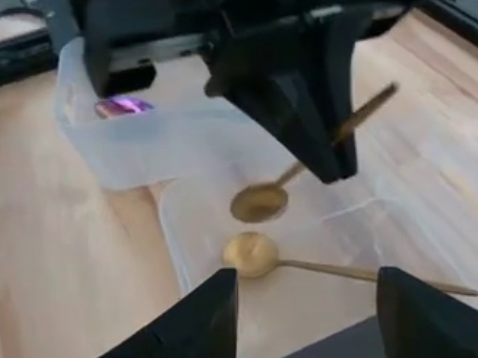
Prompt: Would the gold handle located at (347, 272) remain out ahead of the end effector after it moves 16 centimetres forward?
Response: yes

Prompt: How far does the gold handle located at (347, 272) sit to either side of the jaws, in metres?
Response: right by 0.047

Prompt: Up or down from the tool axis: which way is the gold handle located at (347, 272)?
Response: down

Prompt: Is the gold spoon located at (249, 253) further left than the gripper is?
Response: yes

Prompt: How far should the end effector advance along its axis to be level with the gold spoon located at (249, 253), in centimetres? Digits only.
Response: 21.9

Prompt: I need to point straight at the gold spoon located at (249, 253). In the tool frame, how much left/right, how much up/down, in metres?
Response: left by 0.026 / down by 0.103

